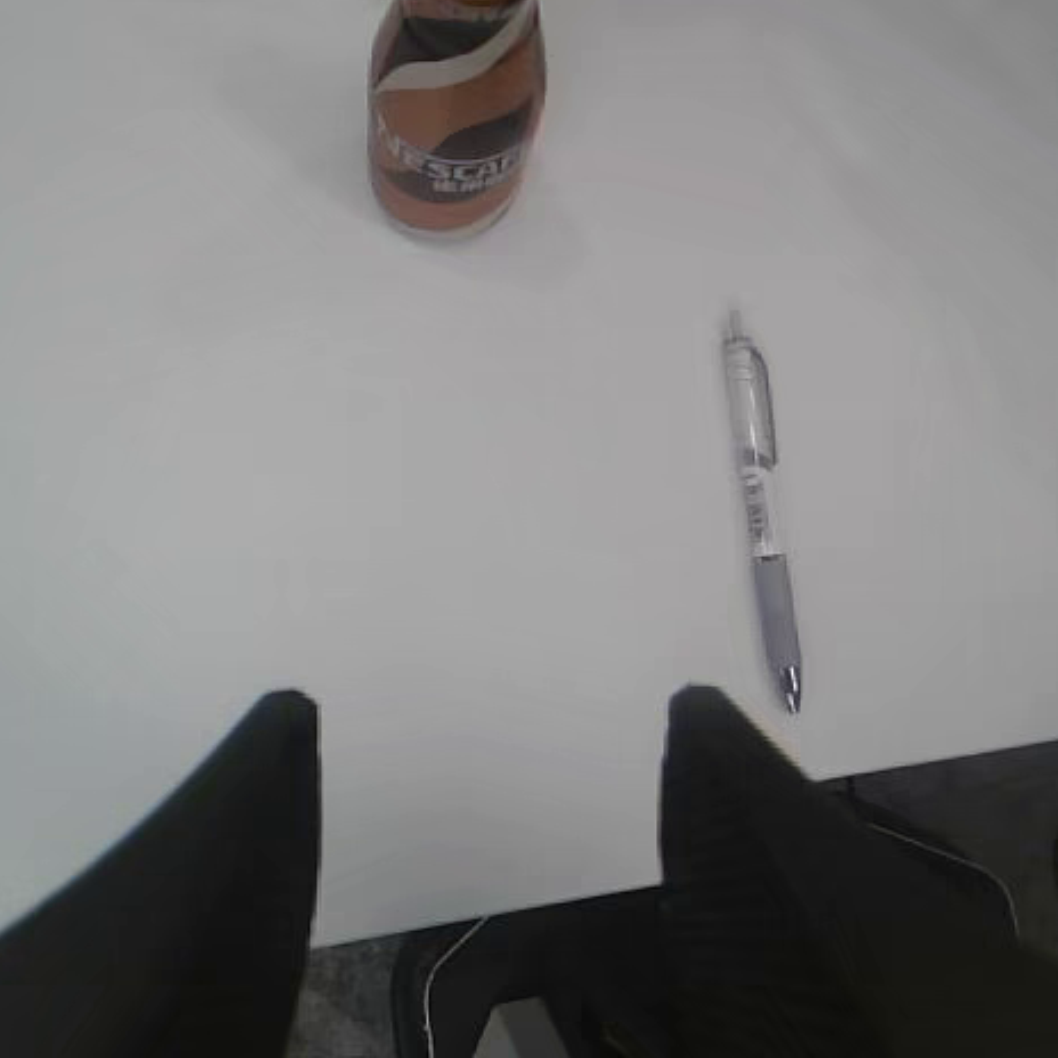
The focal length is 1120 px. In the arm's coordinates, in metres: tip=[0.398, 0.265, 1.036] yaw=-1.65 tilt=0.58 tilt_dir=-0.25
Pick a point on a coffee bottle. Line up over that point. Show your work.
Coffee bottle: at (459, 76)
Spot straight below the gripper: (396, 725)
Error right in the image: about 0.010 m
Error up in the image: about 0.185 m
Image right, in the arm's axes = (cos(yaw), sin(yaw)) = (cos(-1.65), sin(-1.65)) = (-0.079, -0.997)
Image up, in the arm's axes = (-sin(yaw), cos(yaw)) = (0.997, -0.079)
Move = error right * image right + error up * image up = 0.010 * (-0.079, -0.997) + 0.185 * (0.997, -0.079) = (0.184, -0.025) m
Goal = tip + move = (0.398, 0.265) + (0.184, -0.025) = (0.582, 0.240) m
Length of the move = sqrt(0.184^2 + (-0.025)^2) = 0.186 m
Lined up before the move (within 0.02 m)? 0.186 >= 0.02, so no
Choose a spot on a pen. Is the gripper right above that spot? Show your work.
Pen: at (749, 379)
Spot straight below the gripper: (396, 725)
Error right in the image: about 0.128 m
Error up in the image: about 0.127 m
Image right, in the arm's axes = (cos(yaw), sin(yaw)) = (cos(-1.65), sin(-1.65)) = (-0.079, -0.997)
Image up, in the arm's axes = (-sin(yaw), cos(yaw)) = (0.997, -0.079)
Move = error right * image right + error up * image up = 0.128 * (-0.079, -0.997) + 0.127 * (0.997, -0.079) = (0.117, -0.138) m
Goal = tip + move = (0.398, 0.265) + (0.117, -0.138) = (0.515, 0.127) m
Length of the move = sqrt(0.117^2 + (-0.138)^2) = 0.181 m
Lined up (within 0.02 m)? 0.181 >= 0.02, so no
